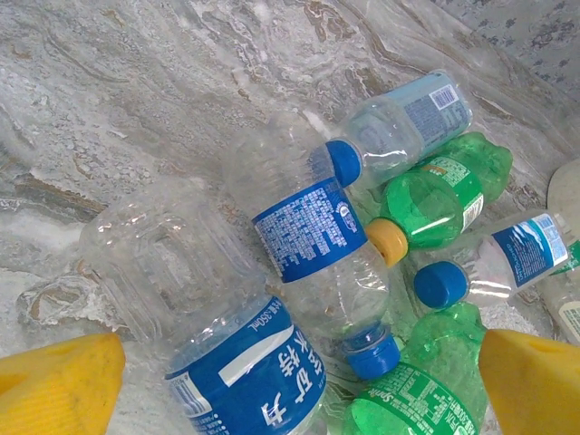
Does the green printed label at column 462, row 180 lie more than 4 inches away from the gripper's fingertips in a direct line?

Yes.

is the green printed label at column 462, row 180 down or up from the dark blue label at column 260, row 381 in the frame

Up.

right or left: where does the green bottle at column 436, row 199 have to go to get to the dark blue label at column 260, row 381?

Left.

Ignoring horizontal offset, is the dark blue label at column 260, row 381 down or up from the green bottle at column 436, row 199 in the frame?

Down.

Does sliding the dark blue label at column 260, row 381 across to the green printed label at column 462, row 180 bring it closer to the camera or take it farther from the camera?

Farther.

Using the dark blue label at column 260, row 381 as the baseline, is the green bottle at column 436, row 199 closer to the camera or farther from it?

Farther.

